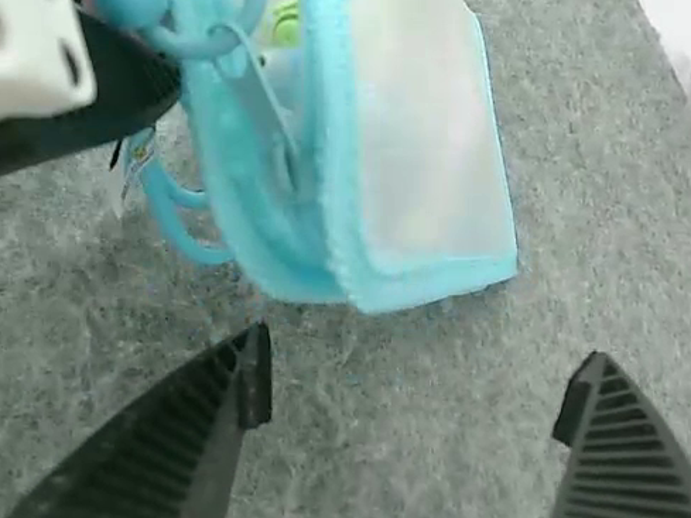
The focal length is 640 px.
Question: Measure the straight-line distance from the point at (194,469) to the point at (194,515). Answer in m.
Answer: Approximately 0.008 metres.

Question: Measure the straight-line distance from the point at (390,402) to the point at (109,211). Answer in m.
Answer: Approximately 0.125 metres.

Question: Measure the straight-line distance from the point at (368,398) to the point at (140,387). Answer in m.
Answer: Approximately 0.084 metres.

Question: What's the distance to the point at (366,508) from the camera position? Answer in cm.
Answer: Approximately 23.2 centimetres.

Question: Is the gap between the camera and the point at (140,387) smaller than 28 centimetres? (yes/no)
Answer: Yes.

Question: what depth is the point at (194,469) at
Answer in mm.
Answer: Approximately 94 millimetres.

